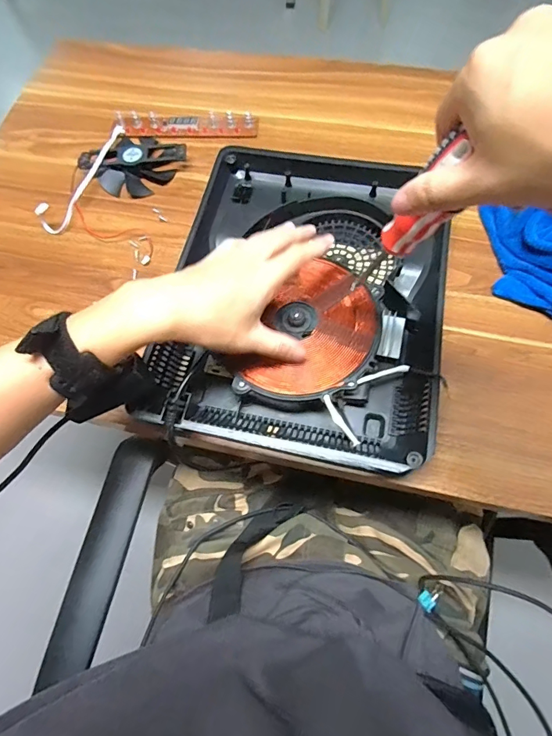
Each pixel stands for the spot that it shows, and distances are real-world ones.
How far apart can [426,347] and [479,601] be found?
336 millimetres

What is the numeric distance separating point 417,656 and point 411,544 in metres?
0.114

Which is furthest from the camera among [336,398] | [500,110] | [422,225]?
[336,398]

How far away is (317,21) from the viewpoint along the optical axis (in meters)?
1.998

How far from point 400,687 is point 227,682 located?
15.3 cm

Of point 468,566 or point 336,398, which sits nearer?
point 336,398

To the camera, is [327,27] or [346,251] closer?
[346,251]

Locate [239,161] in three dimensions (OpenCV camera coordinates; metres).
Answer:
(-0.044, -0.247, 0.514)

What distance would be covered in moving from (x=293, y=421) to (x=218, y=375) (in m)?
0.090

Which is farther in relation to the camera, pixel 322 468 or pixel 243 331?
pixel 322 468

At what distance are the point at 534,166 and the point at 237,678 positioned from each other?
1.293 ft

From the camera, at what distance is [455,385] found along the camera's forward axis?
438mm

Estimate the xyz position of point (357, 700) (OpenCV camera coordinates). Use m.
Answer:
(0.065, 0.265, 0.343)

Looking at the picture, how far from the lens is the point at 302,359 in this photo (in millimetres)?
393

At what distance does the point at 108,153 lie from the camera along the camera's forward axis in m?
0.572

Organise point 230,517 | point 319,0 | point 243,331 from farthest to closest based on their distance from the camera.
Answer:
point 319,0 > point 230,517 > point 243,331

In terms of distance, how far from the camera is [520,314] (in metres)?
0.464

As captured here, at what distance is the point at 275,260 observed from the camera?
14.51 inches

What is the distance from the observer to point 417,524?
0.526m

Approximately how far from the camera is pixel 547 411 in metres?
0.427

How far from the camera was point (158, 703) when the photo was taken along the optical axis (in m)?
0.301

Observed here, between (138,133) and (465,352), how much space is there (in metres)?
0.528

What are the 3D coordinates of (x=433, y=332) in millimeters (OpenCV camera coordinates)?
(149, -33, 405)
